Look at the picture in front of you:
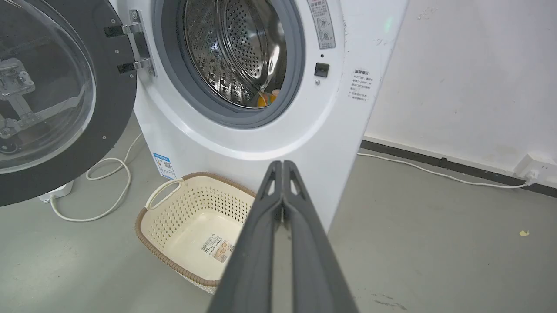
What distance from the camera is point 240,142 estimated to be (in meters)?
0.538

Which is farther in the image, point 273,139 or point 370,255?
point 370,255

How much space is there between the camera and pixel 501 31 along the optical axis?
591 mm

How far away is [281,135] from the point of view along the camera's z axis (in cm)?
47.8

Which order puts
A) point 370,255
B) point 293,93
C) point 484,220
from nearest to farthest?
point 293,93
point 370,255
point 484,220

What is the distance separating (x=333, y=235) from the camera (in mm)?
654

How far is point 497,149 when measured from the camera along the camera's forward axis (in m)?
0.779

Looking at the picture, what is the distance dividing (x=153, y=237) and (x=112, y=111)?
12.74 inches

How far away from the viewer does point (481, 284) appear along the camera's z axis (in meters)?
0.542

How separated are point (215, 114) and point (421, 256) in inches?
27.52

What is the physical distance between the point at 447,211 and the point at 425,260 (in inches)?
9.33

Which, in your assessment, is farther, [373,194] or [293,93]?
[373,194]

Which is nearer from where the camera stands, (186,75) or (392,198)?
(186,75)

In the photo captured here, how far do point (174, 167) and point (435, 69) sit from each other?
3.114 feet

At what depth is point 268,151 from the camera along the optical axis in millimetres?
514

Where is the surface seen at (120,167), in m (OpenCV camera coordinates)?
(-0.634, 0.050, 0.851)

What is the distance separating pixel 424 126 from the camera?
0.838 metres

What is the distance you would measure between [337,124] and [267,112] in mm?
150

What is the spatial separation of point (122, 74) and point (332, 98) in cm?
45.0

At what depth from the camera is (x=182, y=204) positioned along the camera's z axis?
2.040ft

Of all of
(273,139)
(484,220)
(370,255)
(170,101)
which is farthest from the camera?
(484,220)

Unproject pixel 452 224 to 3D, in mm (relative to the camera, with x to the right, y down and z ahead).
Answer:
(584, 232, 688)

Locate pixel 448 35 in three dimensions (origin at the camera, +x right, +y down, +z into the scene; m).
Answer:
(0.548, -0.379, 0.653)
